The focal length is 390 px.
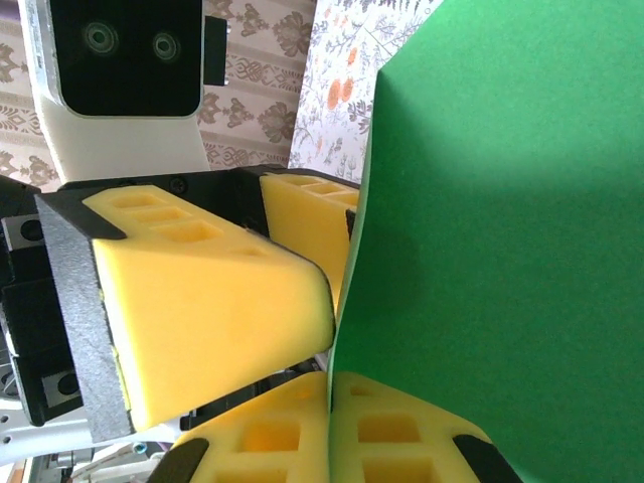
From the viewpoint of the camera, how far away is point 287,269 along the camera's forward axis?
2.55 inches

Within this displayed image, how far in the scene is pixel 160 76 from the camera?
4.91 inches

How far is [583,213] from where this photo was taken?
9.8 centimetres

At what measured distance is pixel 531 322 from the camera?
10.6 cm

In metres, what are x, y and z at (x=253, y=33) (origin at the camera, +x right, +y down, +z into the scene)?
(-0.114, -0.330, 0.620)

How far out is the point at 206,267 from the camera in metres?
0.064

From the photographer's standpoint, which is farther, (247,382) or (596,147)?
(596,147)

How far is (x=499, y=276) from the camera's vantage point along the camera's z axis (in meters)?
0.108

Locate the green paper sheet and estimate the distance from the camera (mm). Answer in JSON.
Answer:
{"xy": [503, 253], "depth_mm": 107}

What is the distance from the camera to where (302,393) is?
0.257 feet

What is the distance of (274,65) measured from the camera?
25.44 inches

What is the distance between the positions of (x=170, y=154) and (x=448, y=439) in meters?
0.122

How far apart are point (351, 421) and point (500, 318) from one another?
0.201ft

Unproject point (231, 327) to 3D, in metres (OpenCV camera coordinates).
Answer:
(-0.016, 0.014, 0.065)

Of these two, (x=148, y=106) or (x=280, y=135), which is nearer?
(x=148, y=106)

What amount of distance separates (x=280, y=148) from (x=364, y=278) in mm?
616

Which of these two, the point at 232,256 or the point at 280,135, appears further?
the point at 280,135

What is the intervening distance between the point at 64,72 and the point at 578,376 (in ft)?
0.538
